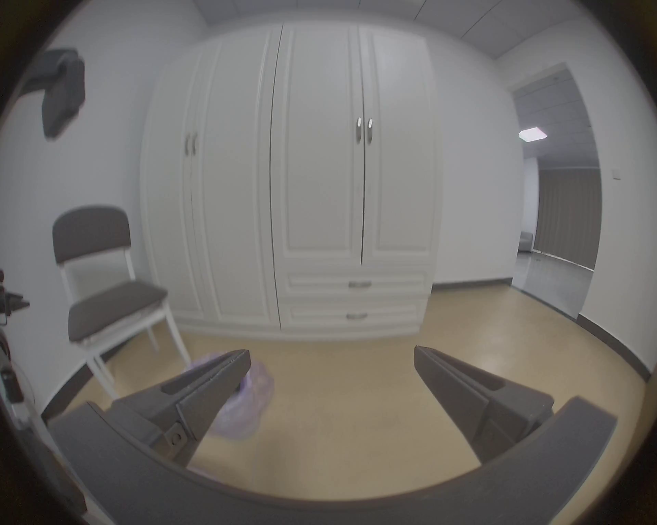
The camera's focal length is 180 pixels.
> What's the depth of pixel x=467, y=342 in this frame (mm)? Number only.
832
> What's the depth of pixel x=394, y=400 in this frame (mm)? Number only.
565
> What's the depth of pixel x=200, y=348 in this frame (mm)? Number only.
778
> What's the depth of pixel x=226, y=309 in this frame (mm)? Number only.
855
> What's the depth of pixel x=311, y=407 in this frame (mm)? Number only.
548
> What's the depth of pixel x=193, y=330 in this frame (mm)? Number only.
898
